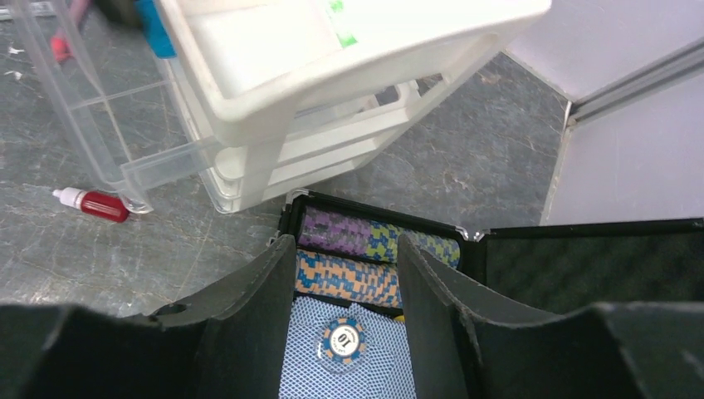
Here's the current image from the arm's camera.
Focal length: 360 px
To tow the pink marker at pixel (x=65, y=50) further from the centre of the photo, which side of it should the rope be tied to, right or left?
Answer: Left
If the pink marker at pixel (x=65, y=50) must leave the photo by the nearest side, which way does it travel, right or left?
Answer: Left
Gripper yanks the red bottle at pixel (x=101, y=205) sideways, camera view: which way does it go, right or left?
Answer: Right
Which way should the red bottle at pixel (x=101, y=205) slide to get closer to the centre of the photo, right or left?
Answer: Right
